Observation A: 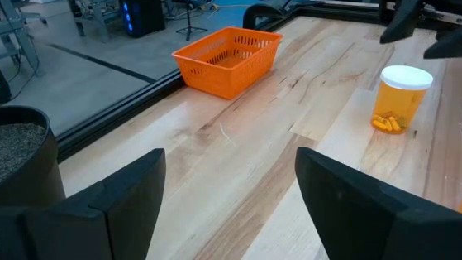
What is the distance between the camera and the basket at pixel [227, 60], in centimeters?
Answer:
About 49.2 centimetres.
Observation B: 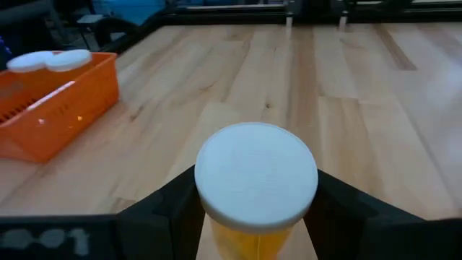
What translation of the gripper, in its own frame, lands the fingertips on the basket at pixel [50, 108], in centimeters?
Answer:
Left by 18.3 centimetres / up by 0.3 centimetres / forward by 11.5 centimetres.
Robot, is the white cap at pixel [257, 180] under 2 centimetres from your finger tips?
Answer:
No.
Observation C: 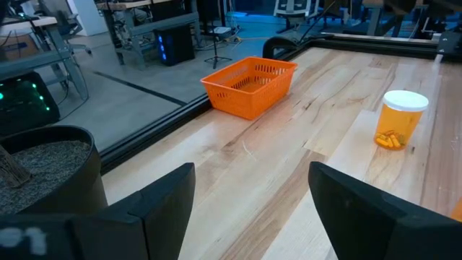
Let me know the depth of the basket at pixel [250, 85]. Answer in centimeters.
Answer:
About 49.4 centimetres.
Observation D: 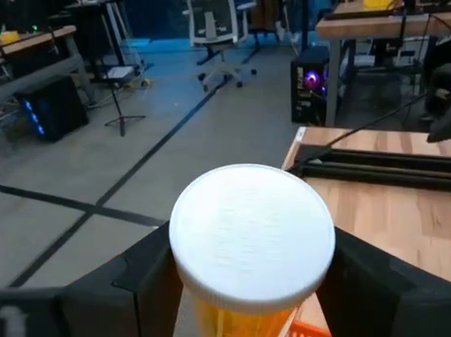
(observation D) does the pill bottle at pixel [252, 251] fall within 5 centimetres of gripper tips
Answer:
Yes.
